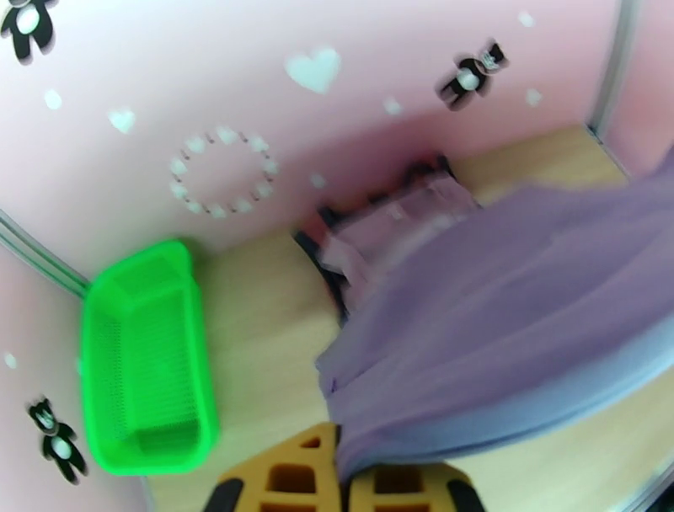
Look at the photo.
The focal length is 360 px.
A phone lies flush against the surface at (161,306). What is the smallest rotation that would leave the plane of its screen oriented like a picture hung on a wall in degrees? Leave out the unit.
88
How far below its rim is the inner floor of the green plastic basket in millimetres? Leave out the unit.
89
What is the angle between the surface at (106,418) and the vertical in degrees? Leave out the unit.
10
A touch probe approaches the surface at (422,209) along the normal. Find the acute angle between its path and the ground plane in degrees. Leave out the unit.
86
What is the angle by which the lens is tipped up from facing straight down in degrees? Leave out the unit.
31
